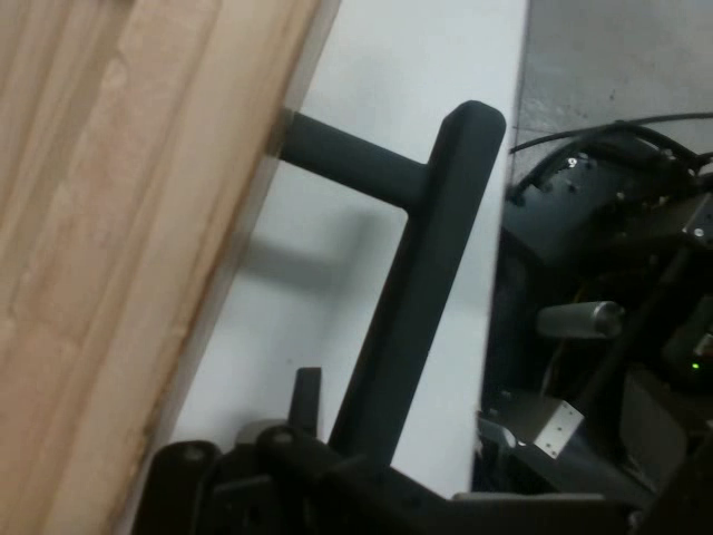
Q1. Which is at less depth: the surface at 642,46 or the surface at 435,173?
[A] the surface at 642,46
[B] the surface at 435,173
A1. [B] the surface at 435,173

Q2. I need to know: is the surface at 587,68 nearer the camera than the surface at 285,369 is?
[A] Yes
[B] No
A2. [B] No

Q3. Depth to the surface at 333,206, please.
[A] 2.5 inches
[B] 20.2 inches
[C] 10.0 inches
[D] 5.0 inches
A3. [C] 10.0 inches

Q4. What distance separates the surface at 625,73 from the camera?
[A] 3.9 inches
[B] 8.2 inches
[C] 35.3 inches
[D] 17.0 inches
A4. [C] 35.3 inches

